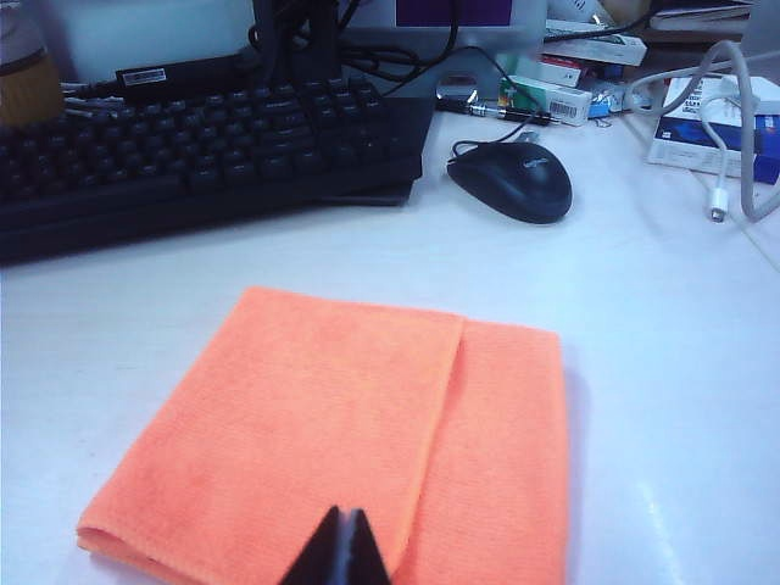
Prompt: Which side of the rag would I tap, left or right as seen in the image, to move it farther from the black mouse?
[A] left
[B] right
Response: [B]

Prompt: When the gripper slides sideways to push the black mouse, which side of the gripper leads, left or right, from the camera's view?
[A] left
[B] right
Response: [B]

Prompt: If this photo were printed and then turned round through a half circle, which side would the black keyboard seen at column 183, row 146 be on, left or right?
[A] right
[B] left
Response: [A]

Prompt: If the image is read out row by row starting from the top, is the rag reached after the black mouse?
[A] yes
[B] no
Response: [A]

